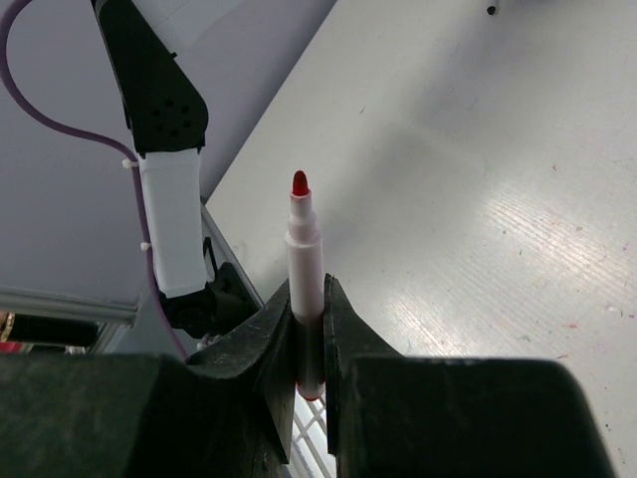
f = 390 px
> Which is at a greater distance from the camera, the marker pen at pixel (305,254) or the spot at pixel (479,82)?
The spot at pixel (479,82) is farther.
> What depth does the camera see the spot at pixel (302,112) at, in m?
Approximately 0.655 metres.
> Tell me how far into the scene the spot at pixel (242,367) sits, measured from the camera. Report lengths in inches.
Looks like 2.6 inches.
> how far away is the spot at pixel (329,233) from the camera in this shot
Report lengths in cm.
Depth: 53.9 centimetres.
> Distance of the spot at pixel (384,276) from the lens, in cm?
Depth: 46.3 centimetres.
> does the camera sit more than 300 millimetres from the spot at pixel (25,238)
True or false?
true
